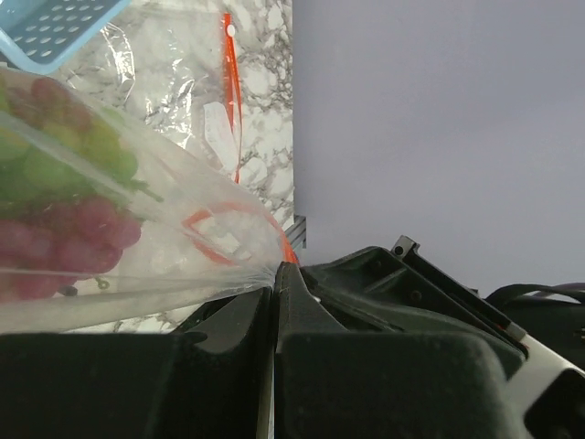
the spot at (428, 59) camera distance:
0.659 meters
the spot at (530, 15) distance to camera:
0.574 meters
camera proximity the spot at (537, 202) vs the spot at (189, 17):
the spot at (189, 17)
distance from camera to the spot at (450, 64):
0.647 meters
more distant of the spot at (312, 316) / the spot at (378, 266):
the spot at (378, 266)
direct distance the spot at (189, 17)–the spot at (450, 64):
0.461 meters
